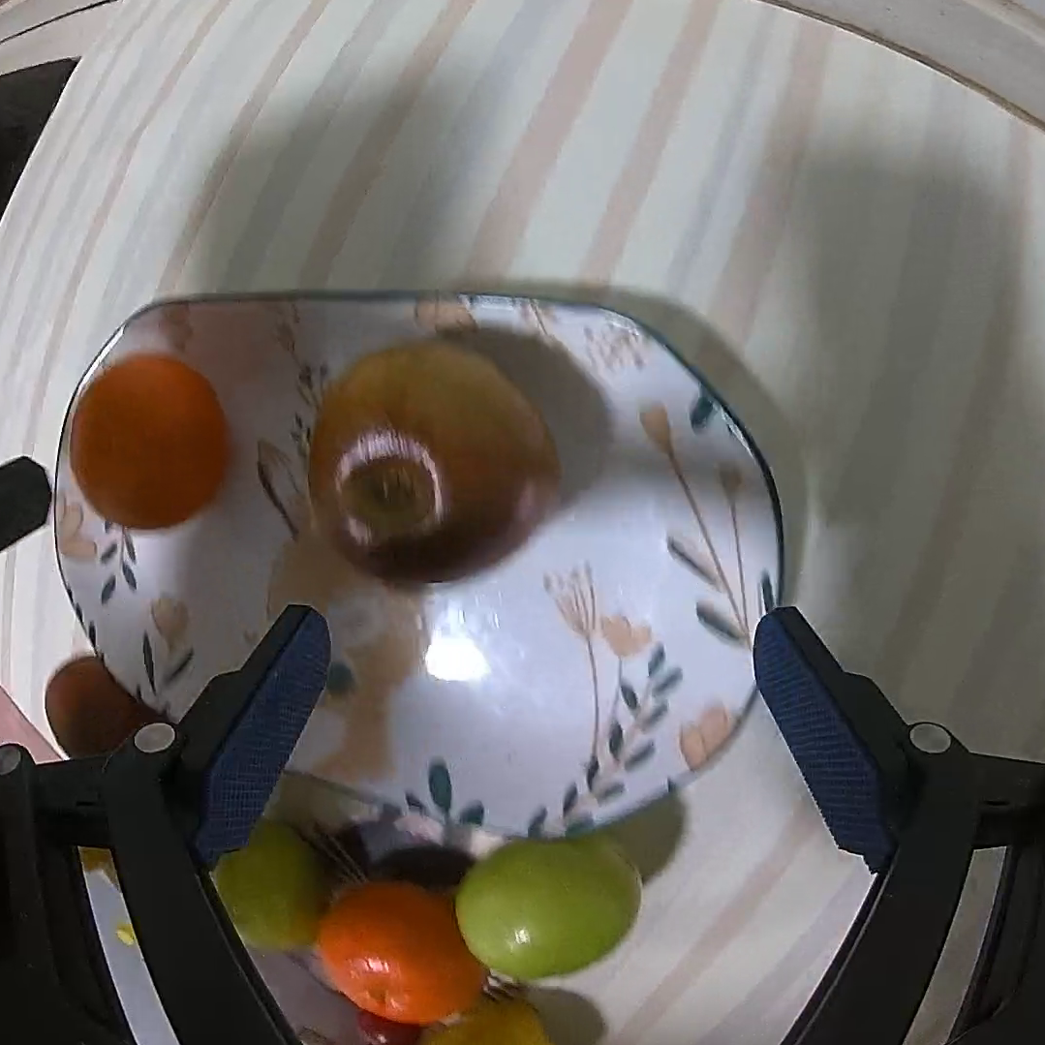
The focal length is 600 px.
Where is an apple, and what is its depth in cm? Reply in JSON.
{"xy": [436, 460], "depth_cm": 12.5}
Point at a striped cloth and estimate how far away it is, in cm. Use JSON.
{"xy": [505, 132], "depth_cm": 19.4}
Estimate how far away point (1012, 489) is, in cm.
15.8
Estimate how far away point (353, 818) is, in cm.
19.4
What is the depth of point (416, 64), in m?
0.20
